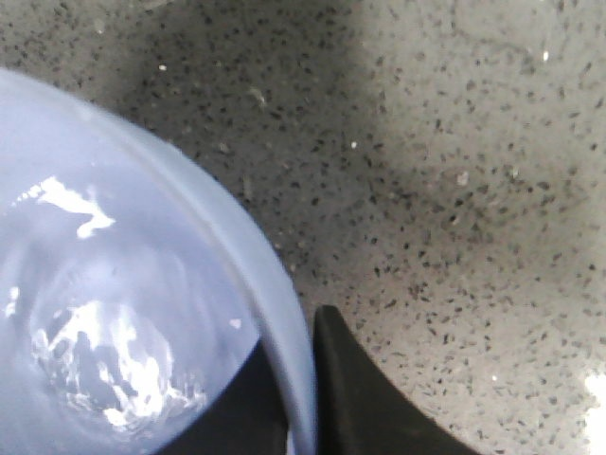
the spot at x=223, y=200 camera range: 145 mm
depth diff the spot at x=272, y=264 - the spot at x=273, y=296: 21 mm
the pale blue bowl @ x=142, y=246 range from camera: 152 mm
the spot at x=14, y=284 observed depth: 152 mm
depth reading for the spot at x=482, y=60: 134 mm
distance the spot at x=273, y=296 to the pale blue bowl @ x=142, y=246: 53 mm
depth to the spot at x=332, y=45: 147 mm
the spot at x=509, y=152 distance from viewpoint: 133 mm
